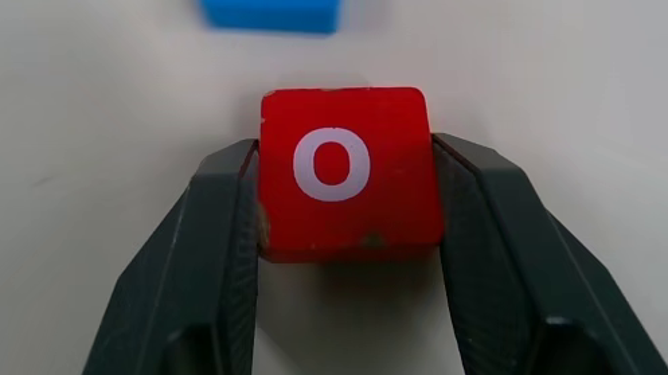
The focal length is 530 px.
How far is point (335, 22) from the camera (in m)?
0.115
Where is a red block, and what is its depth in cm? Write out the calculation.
Position in the image: (347, 170)
Opposite edges: (347, 88), (352, 258)
Apparent size = sqrt((352 - 347)**2 + (258 - 88)**2) = 170 px
Physical size ~ 3.1 cm
Depth = focal length * physical size / apparent size = 530 * 3.1 / 170 = 9.7 cm
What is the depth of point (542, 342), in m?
0.060
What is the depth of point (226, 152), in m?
0.091
